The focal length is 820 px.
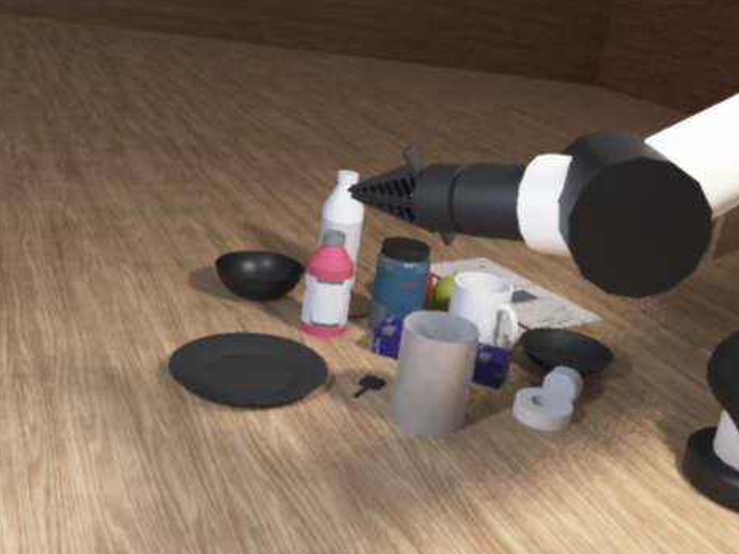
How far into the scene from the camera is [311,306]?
3.634 ft

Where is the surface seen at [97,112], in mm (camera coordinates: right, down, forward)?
(-701, -433, 2248)

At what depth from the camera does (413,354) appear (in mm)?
890

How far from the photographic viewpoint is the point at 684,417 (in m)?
1.017

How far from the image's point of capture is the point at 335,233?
1098mm

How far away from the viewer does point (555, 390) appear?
1.006 m

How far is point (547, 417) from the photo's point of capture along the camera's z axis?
37.14 inches

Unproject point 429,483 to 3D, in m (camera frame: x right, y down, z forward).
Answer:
(0.061, 0.207, 0.828)

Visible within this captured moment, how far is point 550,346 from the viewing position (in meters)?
1.159

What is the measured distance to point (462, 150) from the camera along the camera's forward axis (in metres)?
2.501

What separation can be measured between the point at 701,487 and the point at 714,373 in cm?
12.6

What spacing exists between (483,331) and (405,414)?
22.1cm

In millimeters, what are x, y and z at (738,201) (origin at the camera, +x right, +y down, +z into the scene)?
(290, -59, 610)

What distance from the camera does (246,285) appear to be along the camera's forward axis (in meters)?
1.163
